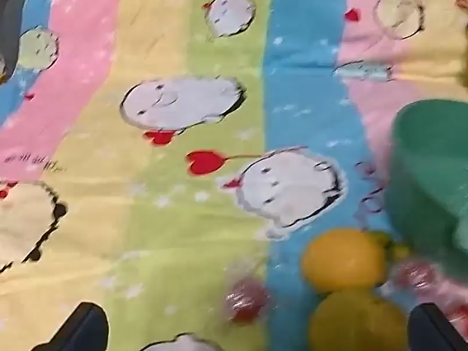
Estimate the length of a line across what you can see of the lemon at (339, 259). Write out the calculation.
Actual span ~ 6.1 cm
Edges: (300, 264), (385, 254)
Span in pixels = sqrt((385 - 300)**2 + (264 - 254)**2) = 86 px
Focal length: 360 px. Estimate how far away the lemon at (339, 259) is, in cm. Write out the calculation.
Distance = focal length * actual span / span in pixels = 360 * 6.1 / 86 = 25.5 cm
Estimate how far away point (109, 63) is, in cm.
51.2
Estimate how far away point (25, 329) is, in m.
0.221
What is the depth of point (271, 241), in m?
0.295
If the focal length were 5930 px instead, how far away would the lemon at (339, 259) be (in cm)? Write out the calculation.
Distance = focal length * actual span / span in pixels = 5930 * 6.1 / 86 = 420.6 cm
